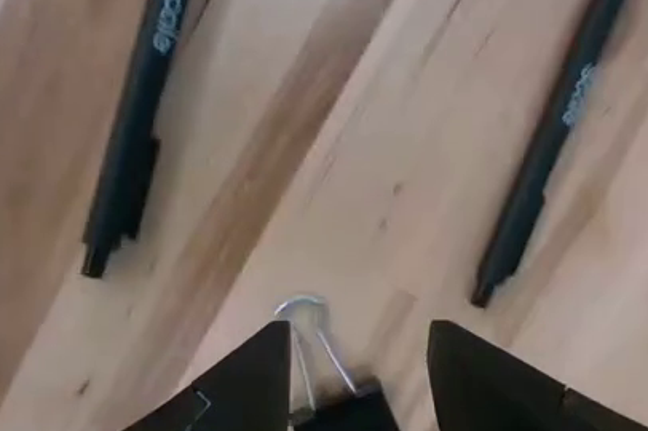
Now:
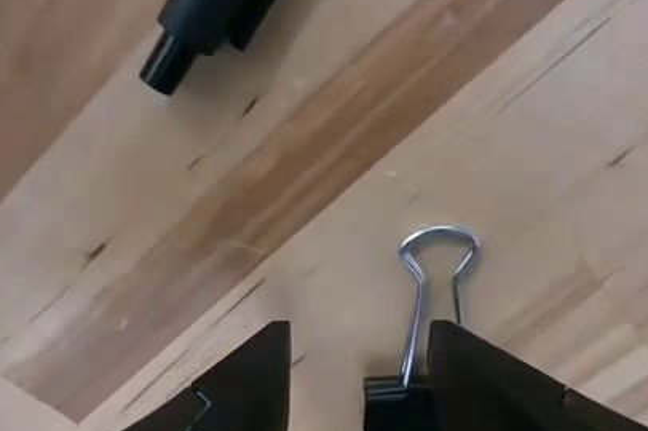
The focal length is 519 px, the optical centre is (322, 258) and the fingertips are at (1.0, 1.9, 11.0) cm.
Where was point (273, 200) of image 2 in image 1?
[185, 317]
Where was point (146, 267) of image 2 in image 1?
[118, 388]
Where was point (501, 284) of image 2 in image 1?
[350, 322]
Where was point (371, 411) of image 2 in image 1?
out of view
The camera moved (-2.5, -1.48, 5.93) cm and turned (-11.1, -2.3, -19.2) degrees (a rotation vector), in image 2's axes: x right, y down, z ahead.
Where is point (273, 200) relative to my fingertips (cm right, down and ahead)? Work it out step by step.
Match in image 1: (185, 317)
Lens distortion: small
Corrected for the turn = (185, 317) rotated by (11.1, 2.3, 19.2) degrees = (211, 173)
Disparity in x = 211 - 273 = -62 px
Pixels from centre = 211 - 322 = -111 px
Depth = (focal length × move right - pixels from centre × move ahead) / disparity = (519 × (-2.5) - (-111) × 5.93) / (-62) = (-1297.5 - (-658.23)) / (-62) = -639.27 / (-62) = 10.3 cm
Right of the camera = (x - centre x) × depth / focal length = (273 - 322) × 10.3 / 519 = -1.0 cm
Down from the camera = (y - centre y) × depth / focal length = (200 - 258) × 10.3 / 519 = -1.2 cm
From the fingertips = (right, down, depth) - fingertips = (-1.0, -1.2, 10.3) - (1.0, 1.9, 11.0) = (-2.0, -3.1, -0.7) cm
Between the fingers? no
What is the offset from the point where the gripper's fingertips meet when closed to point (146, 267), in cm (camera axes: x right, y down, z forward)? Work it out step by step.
Match in image 1: (118, 388)
Lens distortion: small
Corrected for the turn = (118, 388) rotated by (11.1, 2.3, 19.2) degrees = (131, 218)
Disparity in y = 218 - 267 = -49 px
Pixels from centre = 218 - 258 = -40 px
Depth = (focal length × move down - pixels from centre × move ahead) / disparity = (519 × (-1.48) - (-40) × 5.93) / (-49) = (-768.12 - (-237.2)) / (-49) = -530.92 / (-49) = 10.8 cm
Right of the camera = (x - centre x) × depth / focal length = (146 - 322) × 10.8 / 519 = -3.7 cm
Down from the camera = (y - centre y) × depth / focal length = (267 - 258) × 10.8 / 519 = 0.2 cm
From the fingertips = (right, down, depth) - fingertips = (-3.7, 0.2, 10.8) - (1.0, 1.9, 11.0) = (-4.7, -1.7, -0.2) cm
Between the fingers? maybe
